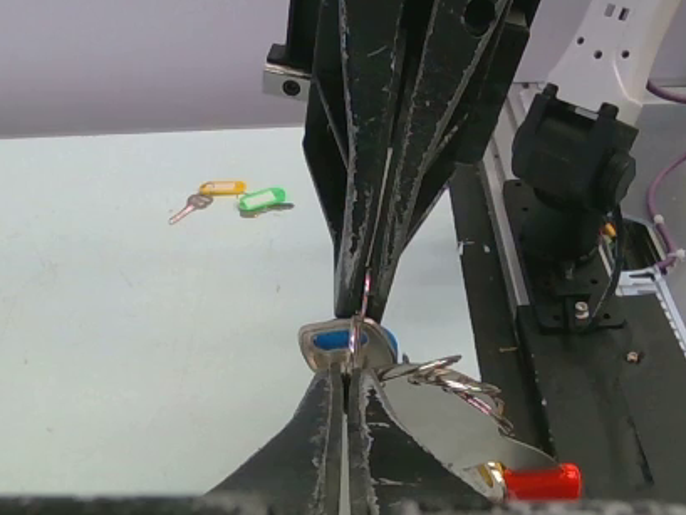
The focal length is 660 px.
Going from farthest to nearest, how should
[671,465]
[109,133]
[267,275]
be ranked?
[109,133]
[267,275]
[671,465]

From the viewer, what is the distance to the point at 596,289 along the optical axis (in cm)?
54.3

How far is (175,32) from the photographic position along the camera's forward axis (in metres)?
0.799

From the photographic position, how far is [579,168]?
0.486 metres

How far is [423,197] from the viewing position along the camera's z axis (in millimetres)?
180

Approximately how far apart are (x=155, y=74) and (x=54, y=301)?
1.190ft

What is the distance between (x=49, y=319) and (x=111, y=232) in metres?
0.121

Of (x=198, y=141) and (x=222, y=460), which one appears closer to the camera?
(x=222, y=460)

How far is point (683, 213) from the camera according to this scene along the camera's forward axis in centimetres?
63.1

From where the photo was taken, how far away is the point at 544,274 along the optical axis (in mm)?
559

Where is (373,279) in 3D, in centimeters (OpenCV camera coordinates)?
(0.8, 0.6, 17.2)

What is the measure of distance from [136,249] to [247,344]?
0.576ft

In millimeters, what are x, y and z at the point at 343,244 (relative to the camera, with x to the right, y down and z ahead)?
(0, -3, 173)

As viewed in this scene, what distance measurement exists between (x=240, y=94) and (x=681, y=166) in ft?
1.715

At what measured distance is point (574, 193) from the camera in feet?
1.621

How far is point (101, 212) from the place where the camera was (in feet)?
2.244

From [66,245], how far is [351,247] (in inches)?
21.58

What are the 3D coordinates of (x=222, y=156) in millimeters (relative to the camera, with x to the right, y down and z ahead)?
(-136, -112, 750)

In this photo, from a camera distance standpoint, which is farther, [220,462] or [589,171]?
[589,171]

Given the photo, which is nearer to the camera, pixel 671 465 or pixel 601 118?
pixel 671 465

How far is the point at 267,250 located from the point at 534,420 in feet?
0.949

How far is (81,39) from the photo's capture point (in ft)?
2.652

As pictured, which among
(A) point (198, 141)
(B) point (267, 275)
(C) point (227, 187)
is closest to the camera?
(B) point (267, 275)
